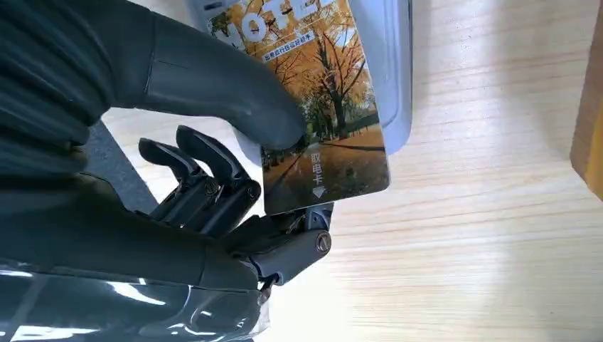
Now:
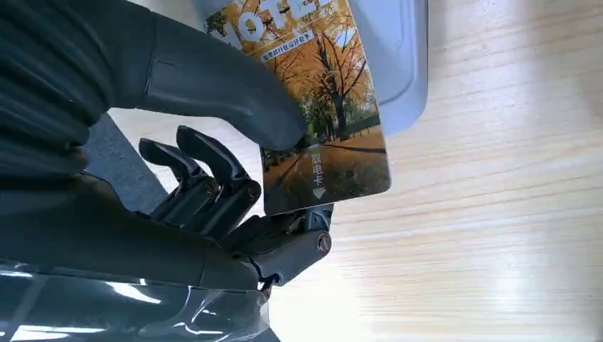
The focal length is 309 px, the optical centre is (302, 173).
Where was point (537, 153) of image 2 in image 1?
[504, 180]
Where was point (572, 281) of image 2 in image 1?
[534, 298]
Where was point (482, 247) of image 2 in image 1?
[454, 264]
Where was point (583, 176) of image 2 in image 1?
[543, 202]
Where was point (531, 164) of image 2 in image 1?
[498, 190]
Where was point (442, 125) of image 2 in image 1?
[420, 150]
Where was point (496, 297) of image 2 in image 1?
[466, 311]
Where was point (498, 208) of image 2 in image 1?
[468, 228]
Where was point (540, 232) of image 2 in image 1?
[506, 252]
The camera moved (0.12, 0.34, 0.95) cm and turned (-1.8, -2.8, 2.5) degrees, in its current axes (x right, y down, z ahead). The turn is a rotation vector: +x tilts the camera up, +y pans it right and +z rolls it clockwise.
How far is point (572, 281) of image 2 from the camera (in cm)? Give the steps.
Same point in image 1: (534, 298)
Lens distortion: small
Corrected for the turn = (534, 298) rotated by (1.8, 2.8, -2.5) degrees = (561, 281)
Parallax in x = 561 - 572 = -11 px
Pixels from centre = 561 - 302 = 259 px
Depth = (focal length * move right - pixels from centre * move ahead) / parallax = (309 * 0.12 - 259 * 0.95) / (-11) = (37.08 - 246.05) / (-11) = -208.97 / (-11) = 19.0 cm
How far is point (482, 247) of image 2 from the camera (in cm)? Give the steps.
Same point in image 1: (454, 264)
Lens distortion: small
Corrected for the turn = (454, 264) rotated by (1.8, 2.8, -2.5) degrees = (476, 249)
Parallax in x = 476 - 482 = -6 px, too small to triangulate
Estimated depth: about 18.9 cm
